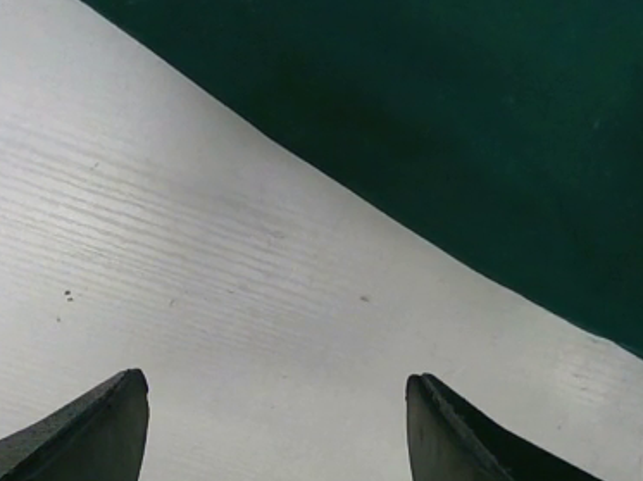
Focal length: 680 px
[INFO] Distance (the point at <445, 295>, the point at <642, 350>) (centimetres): 7.7
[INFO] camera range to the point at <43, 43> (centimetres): 22.4
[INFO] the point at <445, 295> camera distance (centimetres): 27.1
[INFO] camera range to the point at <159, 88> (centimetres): 23.3
